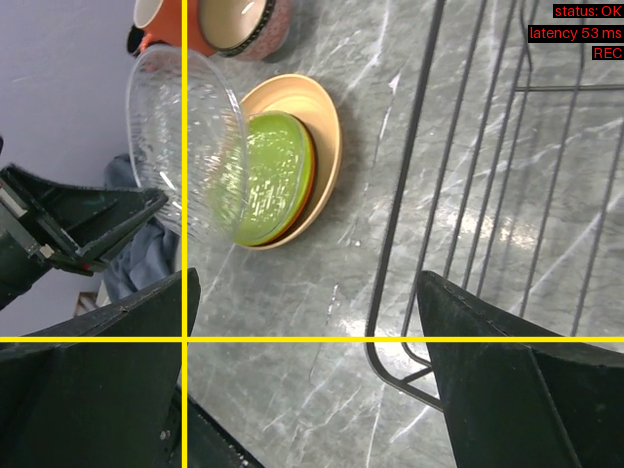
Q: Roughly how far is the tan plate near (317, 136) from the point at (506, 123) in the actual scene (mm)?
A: About 182 millimeters.
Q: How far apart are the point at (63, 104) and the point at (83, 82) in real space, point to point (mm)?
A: About 51 millimeters.
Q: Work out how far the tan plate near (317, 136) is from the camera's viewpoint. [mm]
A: About 402 millimeters.
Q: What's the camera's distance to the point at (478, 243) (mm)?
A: About 303 millimeters.
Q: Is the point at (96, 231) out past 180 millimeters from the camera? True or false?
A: True.
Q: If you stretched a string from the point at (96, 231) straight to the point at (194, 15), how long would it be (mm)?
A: About 358 millimeters.
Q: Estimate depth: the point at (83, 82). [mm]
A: About 648 millimeters.
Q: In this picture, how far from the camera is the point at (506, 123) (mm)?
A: About 299 millimeters.
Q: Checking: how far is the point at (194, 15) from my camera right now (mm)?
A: About 519 millimeters.
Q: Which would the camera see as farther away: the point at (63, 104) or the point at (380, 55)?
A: The point at (63, 104).
